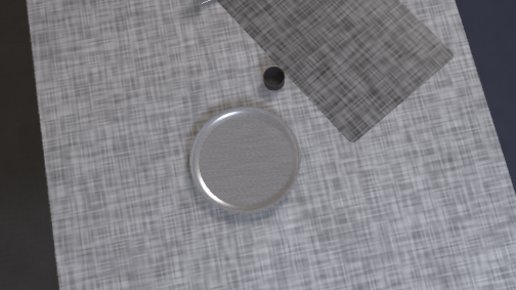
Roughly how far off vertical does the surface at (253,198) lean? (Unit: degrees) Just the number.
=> 90
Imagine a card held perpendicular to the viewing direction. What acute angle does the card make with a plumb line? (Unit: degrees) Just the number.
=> 73
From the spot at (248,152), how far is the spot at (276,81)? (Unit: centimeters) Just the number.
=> 11.7
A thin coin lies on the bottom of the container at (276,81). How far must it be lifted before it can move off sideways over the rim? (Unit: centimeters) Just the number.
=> 1.5
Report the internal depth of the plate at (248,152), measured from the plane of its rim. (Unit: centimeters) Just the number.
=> 1.0
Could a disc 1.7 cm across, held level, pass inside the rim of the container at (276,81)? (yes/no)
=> yes
